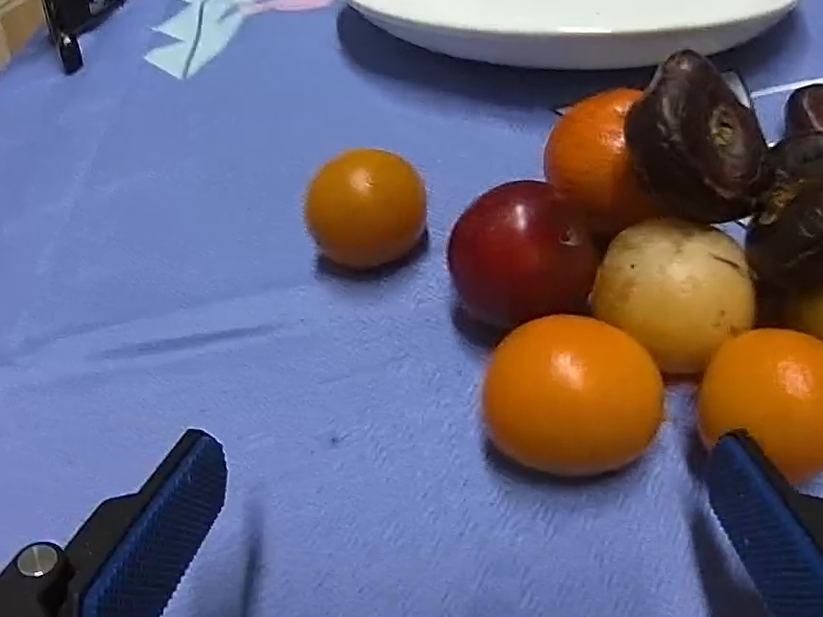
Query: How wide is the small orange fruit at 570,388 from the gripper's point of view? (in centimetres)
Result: Measured across, the small orange fruit at 570,388 comes to 3.8 centimetres.
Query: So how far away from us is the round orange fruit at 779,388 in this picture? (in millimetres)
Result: Looking through the camera, the round orange fruit at 779,388 is about 107 millimetres away.
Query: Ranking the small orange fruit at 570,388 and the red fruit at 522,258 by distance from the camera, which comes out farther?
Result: Of the small orange fruit at 570,388 and the red fruit at 522,258, the one with the larger depth is the red fruit.
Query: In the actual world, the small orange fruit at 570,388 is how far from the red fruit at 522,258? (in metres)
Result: A string stretched from the small orange fruit at 570,388 to the red fruit at 522,258 would measure 0.037 metres.
